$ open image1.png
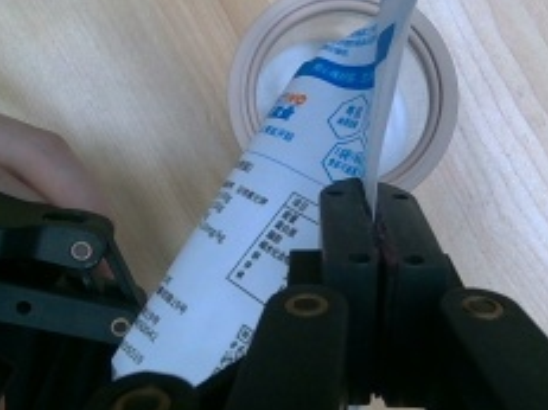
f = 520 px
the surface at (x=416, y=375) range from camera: 8.2 cm
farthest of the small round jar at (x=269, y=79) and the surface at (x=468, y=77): the surface at (x=468, y=77)
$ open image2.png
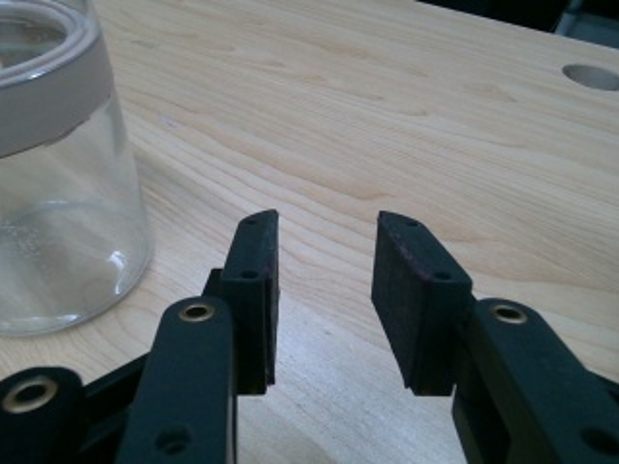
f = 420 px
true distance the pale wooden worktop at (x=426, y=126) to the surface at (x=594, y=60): 22.1 cm
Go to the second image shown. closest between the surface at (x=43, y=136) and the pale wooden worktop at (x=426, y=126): the surface at (x=43, y=136)
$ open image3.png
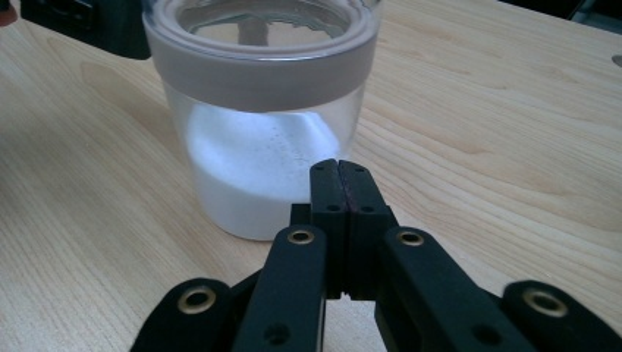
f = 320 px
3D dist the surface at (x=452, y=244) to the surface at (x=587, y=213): 8.9 cm
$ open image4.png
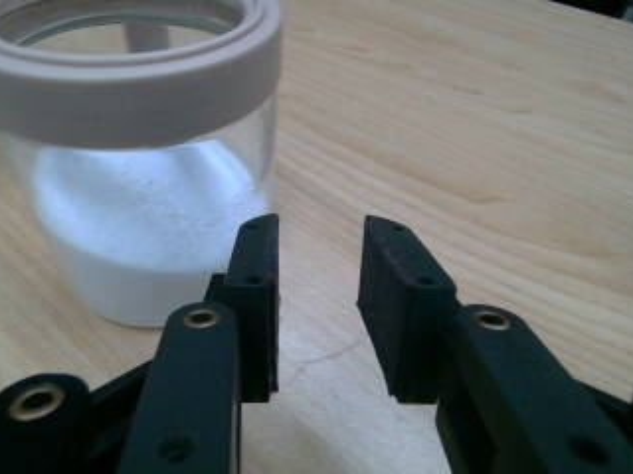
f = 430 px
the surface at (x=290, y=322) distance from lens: 15.2 cm
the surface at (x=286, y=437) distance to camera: 12.5 cm
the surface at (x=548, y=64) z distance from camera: 32.9 cm
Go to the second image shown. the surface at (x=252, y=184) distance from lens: 21.9 cm
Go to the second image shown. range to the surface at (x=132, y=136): 24.3 cm
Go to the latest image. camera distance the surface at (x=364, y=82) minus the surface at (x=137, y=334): 14.0 cm
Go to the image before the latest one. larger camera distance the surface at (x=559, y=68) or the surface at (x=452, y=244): the surface at (x=559, y=68)
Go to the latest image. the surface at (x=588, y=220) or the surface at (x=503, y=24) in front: the surface at (x=588, y=220)
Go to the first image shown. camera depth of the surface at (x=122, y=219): 26.8 cm
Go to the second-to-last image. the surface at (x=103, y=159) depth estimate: 18.0 cm
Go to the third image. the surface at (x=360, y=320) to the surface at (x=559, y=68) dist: 32.3 cm
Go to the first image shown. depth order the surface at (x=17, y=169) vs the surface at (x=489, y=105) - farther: the surface at (x=489, y=105)
